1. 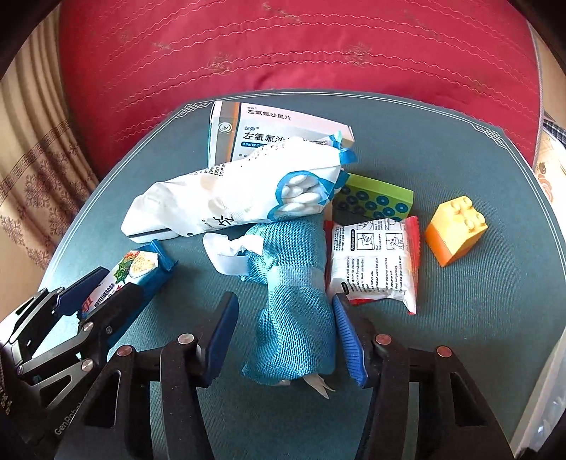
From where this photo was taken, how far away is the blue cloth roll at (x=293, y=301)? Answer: It's about 0.103 metres away.
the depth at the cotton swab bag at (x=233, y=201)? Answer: 0.115 metres from the camera.
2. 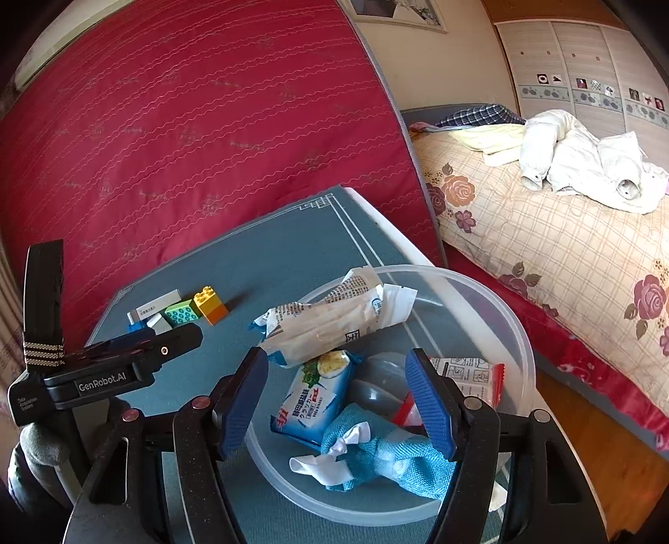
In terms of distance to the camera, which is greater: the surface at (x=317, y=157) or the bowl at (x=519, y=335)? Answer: The surface at (x=317, y=157) is further away.
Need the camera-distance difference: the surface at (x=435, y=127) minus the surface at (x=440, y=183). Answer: Looks like 0.176 metres.
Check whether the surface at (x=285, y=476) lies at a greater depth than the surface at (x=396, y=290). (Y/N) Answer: N
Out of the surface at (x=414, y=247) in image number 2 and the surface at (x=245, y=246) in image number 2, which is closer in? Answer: That's the surface at (x=414, y=247) in image number 2.
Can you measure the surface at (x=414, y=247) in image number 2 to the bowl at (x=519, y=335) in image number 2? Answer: They're about 0.210 metres apart.
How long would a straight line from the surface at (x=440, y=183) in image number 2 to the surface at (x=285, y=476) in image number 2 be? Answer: 0.948 metres or so.
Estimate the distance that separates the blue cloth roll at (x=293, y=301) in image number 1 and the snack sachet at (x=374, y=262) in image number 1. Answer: Best guess: 0.049 metres.
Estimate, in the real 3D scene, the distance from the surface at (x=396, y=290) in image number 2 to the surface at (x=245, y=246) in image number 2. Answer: About 0.395 metres apart.
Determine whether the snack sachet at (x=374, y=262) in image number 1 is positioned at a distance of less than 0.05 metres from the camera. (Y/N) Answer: N
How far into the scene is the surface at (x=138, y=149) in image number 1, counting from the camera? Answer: Looks like 0.329 metres.
